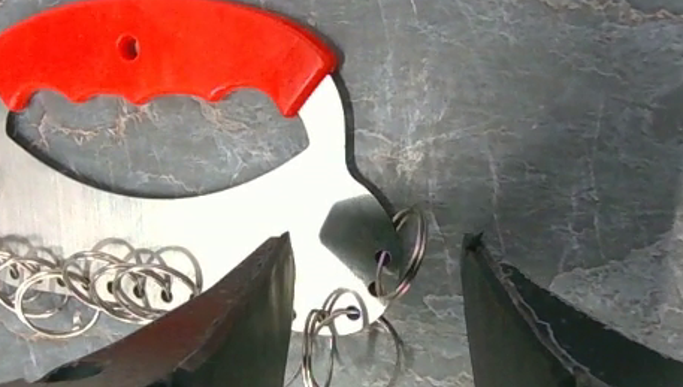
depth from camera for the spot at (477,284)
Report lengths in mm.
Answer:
121 mm
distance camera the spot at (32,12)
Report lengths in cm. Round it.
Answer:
20 cm
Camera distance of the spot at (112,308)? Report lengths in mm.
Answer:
203 mm
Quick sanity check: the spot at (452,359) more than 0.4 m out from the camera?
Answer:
Nope
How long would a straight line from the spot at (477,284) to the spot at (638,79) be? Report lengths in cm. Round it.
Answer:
6 cm
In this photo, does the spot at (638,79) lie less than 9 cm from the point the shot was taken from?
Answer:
Nope
